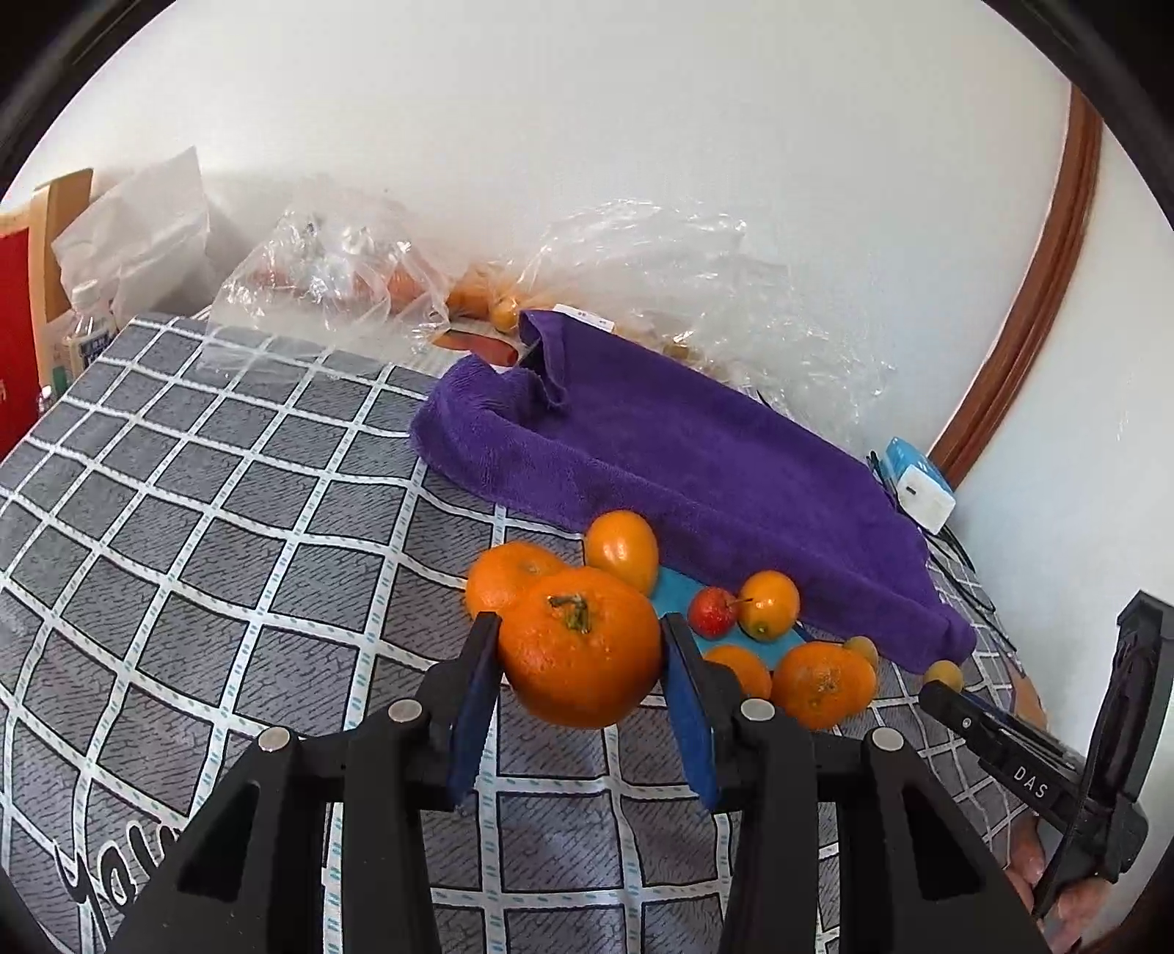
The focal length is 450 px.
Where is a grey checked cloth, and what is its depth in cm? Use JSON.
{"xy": [221, 561], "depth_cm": 12.9}
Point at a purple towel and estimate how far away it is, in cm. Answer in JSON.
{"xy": [739, 492], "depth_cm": 30.0}
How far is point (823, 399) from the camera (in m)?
0.457
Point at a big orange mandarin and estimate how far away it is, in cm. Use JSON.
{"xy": [580, 637], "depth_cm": 9.6}
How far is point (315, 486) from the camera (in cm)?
17.3
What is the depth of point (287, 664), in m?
0.115
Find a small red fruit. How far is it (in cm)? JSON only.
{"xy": [715, 607], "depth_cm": 19.0}
